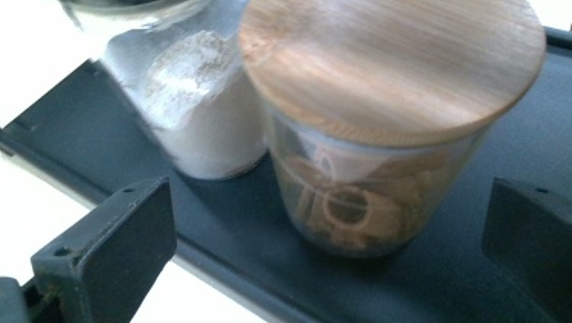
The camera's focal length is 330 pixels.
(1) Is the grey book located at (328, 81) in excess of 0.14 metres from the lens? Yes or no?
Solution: Not in frame
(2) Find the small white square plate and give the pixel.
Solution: Small white square plate not visible
(3) which is nearer, the surface at (261, 258) or the surface at (559, 203)
Solution: The surface at (559, 203)
(4) What's the 3D distance the surface at (159, 303) to the surface at (491, 273)? A rough figure will do.
Solution: 0.13 metres
(5) At which pixel can you see the wood-lidded jar, and how far away, in meters?
Solution: (380, 115), 0.06 metres
(6) The white-powder jar — depth? A rough figure will do.
Solution: 0.12 metres
